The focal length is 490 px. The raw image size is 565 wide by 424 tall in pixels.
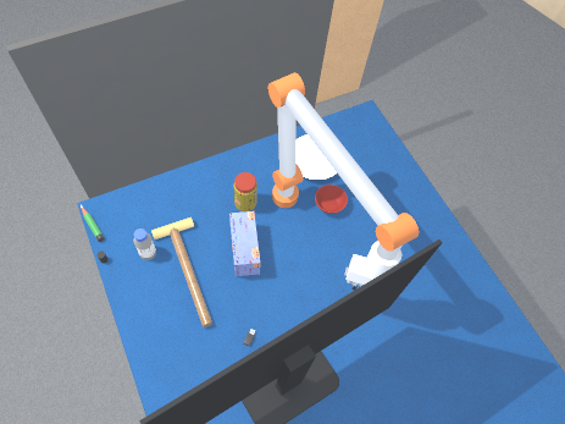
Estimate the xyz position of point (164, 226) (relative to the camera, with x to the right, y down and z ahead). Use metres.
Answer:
(-0.312, 0.039, 1.278)

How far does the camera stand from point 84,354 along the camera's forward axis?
1.987 m

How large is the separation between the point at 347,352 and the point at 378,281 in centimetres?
44.0

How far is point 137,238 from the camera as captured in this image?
3.822 ft

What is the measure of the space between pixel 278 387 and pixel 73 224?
1592 millimetres

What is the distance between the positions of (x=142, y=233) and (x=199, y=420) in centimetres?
47.0

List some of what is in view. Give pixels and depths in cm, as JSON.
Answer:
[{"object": "bottle", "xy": [144, 244], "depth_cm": 118.6}, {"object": "bowl", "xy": [331, 198], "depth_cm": 137.8}, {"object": "hammer", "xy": [186, 264], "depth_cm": 122.9}, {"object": "monitor", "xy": [286, 362], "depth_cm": 87.6}]

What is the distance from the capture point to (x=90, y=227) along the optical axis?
127.2cm

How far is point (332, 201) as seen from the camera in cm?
137.4

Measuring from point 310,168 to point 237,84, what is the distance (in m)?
0.482

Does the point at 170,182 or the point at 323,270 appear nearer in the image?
the point at 323,270

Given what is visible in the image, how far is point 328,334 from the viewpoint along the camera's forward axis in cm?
94.3

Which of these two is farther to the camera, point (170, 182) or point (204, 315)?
point (170, 182)

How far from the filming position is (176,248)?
125.3 centimetres

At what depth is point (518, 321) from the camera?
124.1 centimetres

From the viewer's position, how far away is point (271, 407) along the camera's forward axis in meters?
1.088

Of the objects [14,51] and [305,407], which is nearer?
[305,407]

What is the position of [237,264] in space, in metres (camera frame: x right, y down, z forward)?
(-0.110, 0.128, 1.185)
